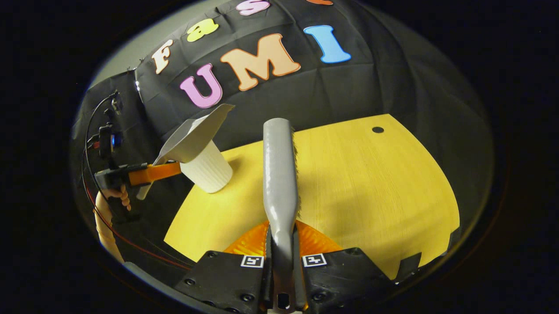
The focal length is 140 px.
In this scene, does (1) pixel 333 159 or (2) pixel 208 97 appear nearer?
(1) pixel 333 159

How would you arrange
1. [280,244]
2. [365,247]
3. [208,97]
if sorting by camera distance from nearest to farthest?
[280,244]
[365,247]
[208,97]

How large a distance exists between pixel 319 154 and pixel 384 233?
391 millimetres

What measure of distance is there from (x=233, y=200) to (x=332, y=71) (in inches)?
30.86

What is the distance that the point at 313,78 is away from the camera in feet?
1.862

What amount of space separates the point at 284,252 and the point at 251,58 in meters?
0.789

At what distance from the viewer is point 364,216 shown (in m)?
0.268

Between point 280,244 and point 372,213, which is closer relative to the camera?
point 280,244

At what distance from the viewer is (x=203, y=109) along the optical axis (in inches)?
27.91

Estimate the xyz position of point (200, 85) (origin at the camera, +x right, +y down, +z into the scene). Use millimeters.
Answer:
(-457, -471, 619)

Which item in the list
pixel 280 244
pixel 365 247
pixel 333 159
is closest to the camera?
pixel 280 244

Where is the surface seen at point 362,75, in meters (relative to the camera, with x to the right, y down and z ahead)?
(0.422, -0.479, 0.510)

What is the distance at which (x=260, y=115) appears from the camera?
71.3 cm

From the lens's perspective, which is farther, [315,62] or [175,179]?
[175,179]

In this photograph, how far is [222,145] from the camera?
0.850m

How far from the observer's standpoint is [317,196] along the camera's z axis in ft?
1.230

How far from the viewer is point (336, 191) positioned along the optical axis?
0.364 metres

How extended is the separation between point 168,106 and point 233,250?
107.8 centimetres

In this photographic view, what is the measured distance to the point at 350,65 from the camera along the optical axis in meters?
0.488

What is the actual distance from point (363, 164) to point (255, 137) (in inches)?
23.25

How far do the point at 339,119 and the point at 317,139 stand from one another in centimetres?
21.7

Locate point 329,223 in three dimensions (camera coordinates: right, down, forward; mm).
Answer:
(123, 184, 295)

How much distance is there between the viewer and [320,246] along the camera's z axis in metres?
0.080
